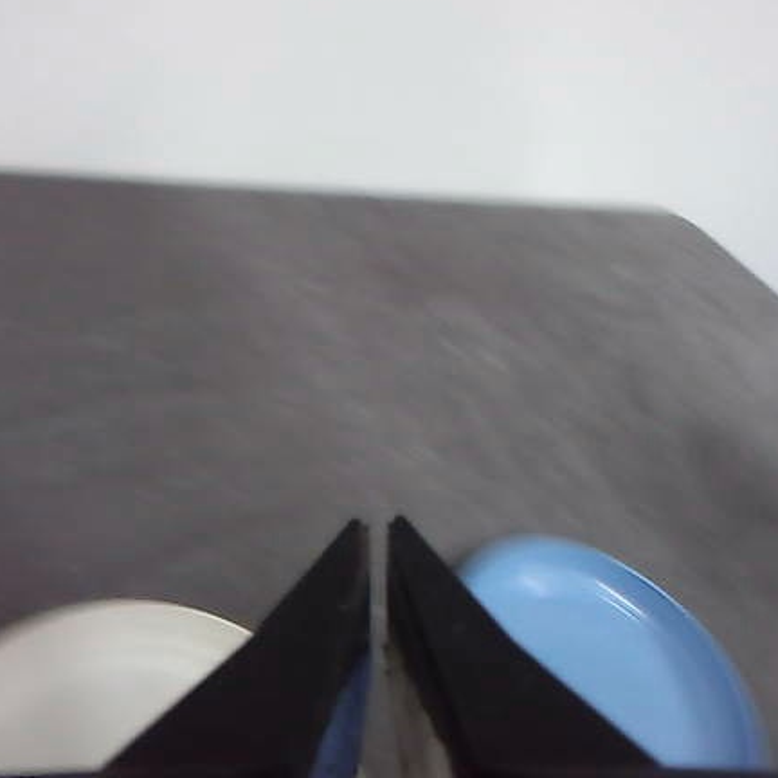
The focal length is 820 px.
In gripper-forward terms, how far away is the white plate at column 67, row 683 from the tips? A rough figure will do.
21 cm.
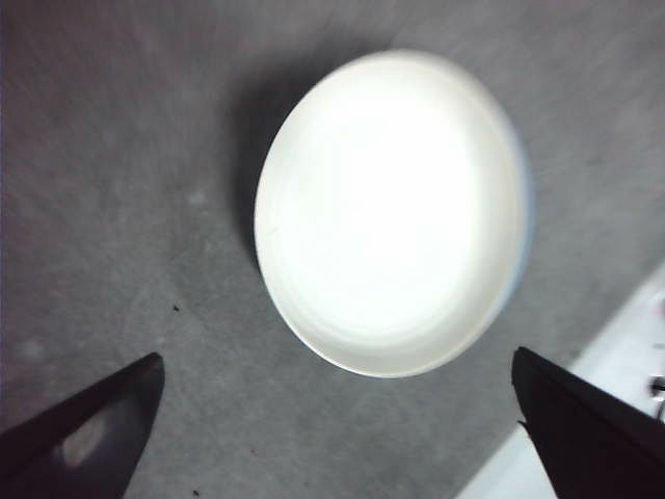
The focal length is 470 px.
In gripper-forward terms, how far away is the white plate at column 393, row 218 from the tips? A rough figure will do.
22 cm.
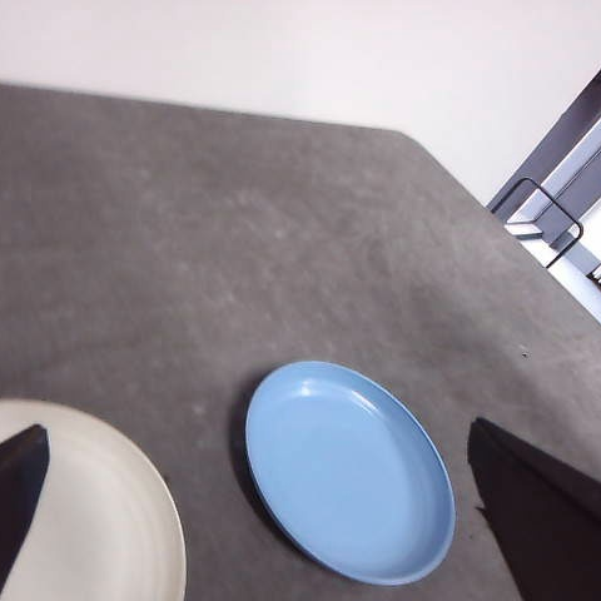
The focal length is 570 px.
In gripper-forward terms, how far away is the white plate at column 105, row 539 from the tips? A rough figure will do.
19 cm.
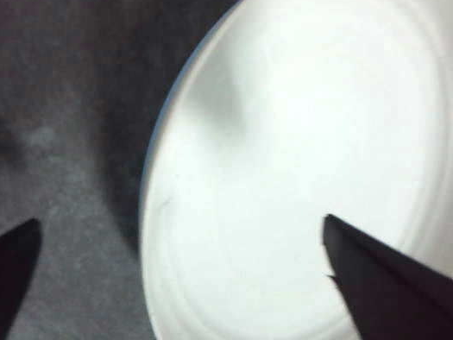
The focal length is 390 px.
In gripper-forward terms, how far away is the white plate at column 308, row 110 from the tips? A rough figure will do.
7 cm.
